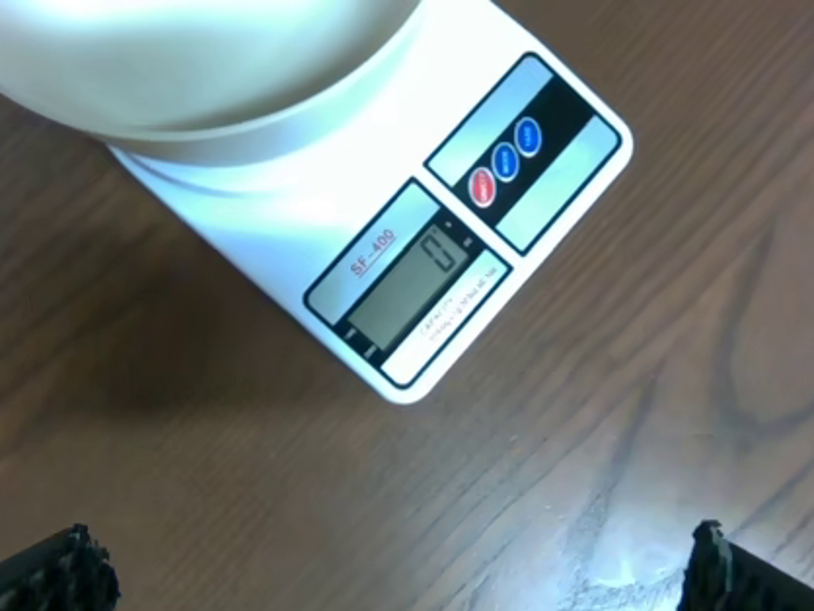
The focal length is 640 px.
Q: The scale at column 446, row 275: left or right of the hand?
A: From what I can see, right.
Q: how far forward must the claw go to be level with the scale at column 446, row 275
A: Roughly 17.1 cm ahead of the tips.
